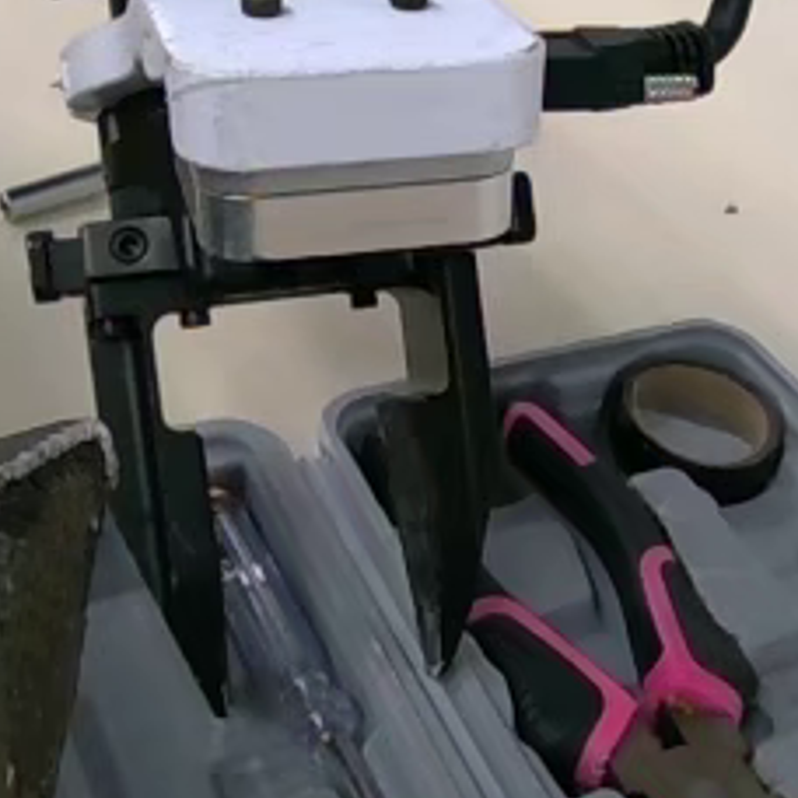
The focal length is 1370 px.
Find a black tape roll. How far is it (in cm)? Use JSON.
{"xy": [677, 414], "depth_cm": 32.6}
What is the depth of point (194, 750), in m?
0.242
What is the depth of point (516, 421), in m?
0.311
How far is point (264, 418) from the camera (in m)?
0.326
